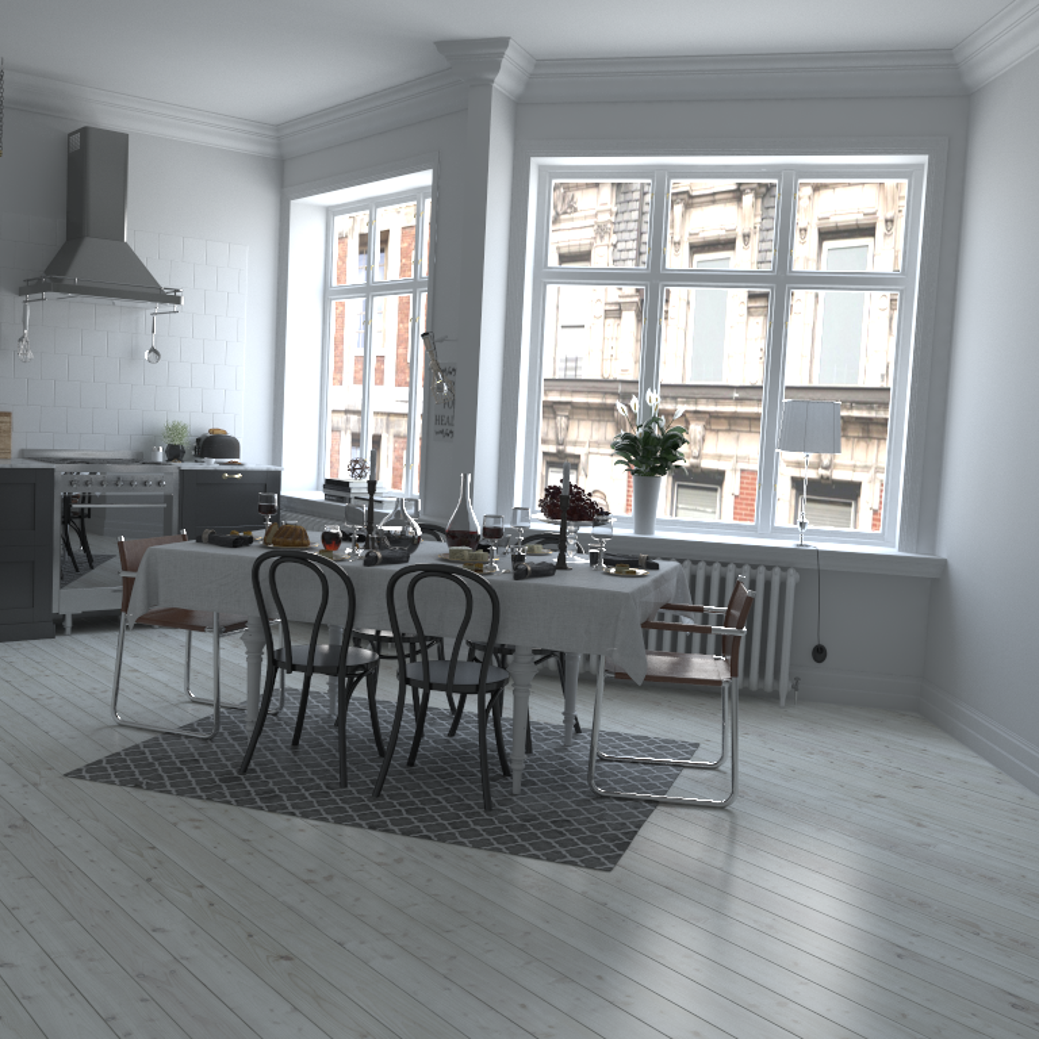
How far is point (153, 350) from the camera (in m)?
7.86
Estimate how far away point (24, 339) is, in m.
7.36
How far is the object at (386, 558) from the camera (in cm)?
473.5
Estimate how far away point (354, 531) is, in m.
4.87
